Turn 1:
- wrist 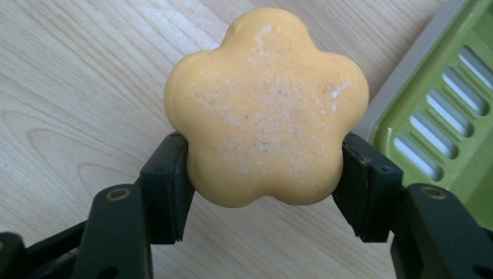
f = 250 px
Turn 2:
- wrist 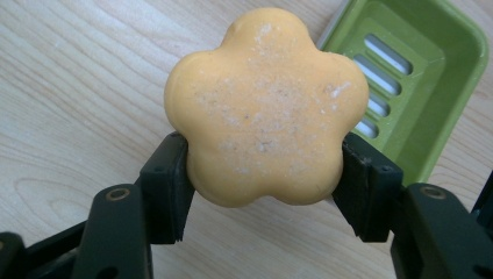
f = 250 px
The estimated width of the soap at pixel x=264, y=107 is 59 mm.
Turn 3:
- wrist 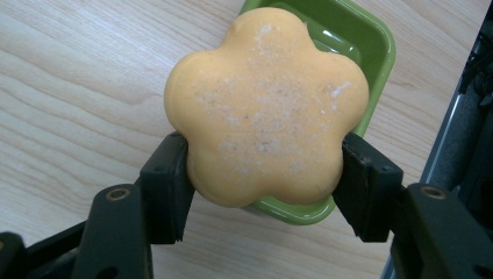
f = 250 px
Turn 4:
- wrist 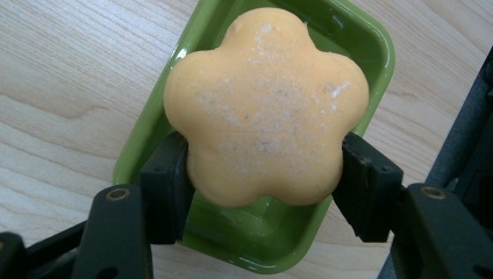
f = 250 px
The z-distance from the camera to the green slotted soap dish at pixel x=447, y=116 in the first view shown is 159 mm.
